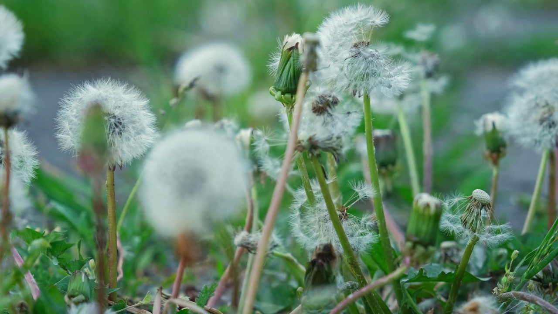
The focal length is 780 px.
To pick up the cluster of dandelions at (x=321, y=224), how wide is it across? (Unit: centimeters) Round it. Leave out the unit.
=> 4
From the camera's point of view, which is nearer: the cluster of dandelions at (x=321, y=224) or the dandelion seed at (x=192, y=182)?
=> dandelion seed
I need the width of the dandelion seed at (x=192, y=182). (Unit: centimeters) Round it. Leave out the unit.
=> 4
